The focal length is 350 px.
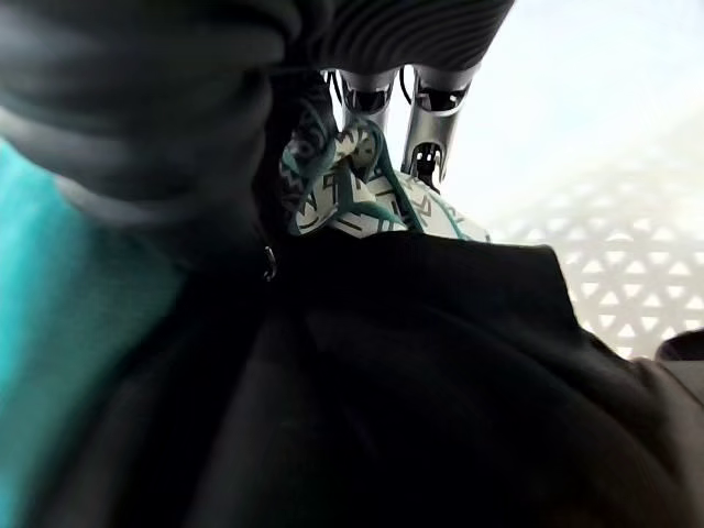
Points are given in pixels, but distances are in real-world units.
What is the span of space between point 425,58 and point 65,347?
10.7 cm

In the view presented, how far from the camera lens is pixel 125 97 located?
4.3 centimetres

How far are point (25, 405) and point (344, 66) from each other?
105 mm

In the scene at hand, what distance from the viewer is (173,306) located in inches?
2.76

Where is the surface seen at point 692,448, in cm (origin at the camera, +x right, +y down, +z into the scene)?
(7.0, 3.3, 6.7)

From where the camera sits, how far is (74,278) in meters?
0.067

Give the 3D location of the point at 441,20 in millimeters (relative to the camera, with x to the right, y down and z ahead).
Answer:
(21, -51, 68)

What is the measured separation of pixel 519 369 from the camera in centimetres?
6.6

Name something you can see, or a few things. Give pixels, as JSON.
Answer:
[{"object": "black garment", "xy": [418, 364]}, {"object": "patterned cloth", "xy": [352, 198]}]

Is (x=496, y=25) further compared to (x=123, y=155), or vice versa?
(x=496, y=25)

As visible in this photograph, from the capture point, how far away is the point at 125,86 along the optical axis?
0.138 ft

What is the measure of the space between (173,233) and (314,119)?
0.047 m

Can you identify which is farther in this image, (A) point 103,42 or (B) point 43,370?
(B) point 43,370

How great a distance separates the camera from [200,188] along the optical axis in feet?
0.199

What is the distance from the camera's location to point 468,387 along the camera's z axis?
0.211ft

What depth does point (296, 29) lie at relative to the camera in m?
0.066

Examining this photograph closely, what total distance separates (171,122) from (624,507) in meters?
0.101
